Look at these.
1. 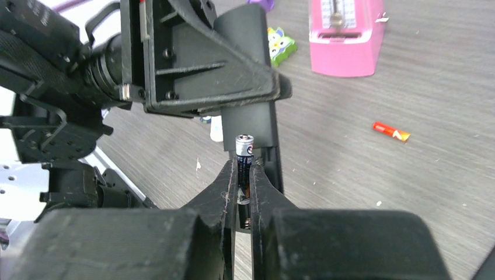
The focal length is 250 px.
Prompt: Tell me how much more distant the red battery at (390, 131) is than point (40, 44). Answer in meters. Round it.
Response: 0.13m

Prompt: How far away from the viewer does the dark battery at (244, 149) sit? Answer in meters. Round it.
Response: 0.13m

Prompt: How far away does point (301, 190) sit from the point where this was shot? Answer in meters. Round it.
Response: 0.34m

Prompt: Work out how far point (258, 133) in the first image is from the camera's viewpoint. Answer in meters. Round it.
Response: 0.16m

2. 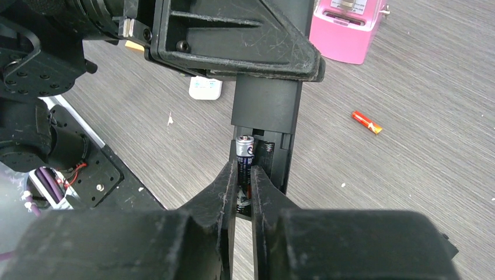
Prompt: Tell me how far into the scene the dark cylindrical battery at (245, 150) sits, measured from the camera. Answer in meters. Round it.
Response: 0.14m

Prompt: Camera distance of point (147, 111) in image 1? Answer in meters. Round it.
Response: 0.18m

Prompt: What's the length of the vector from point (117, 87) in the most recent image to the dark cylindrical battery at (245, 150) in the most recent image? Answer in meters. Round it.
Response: 0.39m

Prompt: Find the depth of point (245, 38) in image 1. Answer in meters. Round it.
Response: 0.16m

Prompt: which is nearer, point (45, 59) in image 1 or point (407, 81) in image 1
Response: point (45, 59) in image 1

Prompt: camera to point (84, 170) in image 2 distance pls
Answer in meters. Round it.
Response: 0.40m

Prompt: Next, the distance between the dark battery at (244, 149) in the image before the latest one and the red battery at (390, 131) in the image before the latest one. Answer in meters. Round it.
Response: 0.26m

